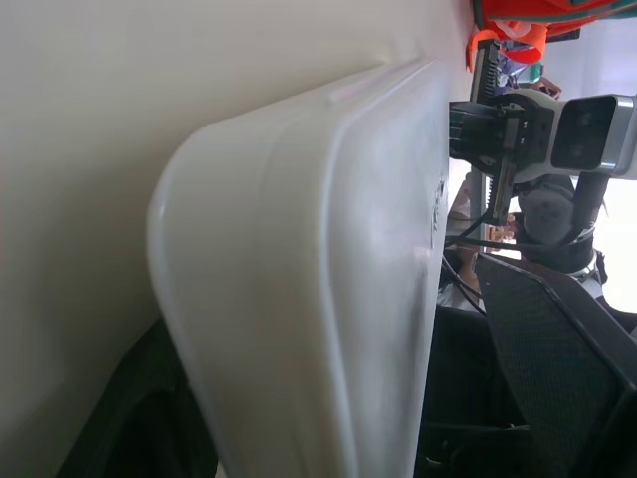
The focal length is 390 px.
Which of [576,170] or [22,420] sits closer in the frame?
[22,420]

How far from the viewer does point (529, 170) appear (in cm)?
26.9

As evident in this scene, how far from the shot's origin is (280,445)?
6.0 cm

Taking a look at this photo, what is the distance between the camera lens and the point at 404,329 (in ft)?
0.287

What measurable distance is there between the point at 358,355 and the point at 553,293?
0.125 ft

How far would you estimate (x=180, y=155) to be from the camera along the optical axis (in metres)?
0.063

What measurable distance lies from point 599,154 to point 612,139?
10 millimetres

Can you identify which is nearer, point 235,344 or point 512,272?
point 235,344

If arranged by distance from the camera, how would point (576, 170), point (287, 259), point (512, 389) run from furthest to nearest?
point (576, 170) > point (512, 389) > point (287, 259)

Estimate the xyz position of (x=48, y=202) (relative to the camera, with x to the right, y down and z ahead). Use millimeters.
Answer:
(-42, -6, 60)

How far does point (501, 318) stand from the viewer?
0.084 m

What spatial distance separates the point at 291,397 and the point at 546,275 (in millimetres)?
54

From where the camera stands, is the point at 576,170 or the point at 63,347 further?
the point at 576,170

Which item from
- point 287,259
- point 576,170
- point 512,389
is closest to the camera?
point 287,259

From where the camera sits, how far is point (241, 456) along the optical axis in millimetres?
62

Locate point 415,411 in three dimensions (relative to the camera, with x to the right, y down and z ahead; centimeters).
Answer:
(2.5, 4.3, 9.9)

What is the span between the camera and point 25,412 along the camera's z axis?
6.1cm

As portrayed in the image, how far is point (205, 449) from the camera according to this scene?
67 mm

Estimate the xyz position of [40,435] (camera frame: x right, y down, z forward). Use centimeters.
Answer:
(-4.5, 3.2, 6.4)

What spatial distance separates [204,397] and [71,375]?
2.5 cm

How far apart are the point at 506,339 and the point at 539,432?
0.061 feet

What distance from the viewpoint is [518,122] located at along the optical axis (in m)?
0.262
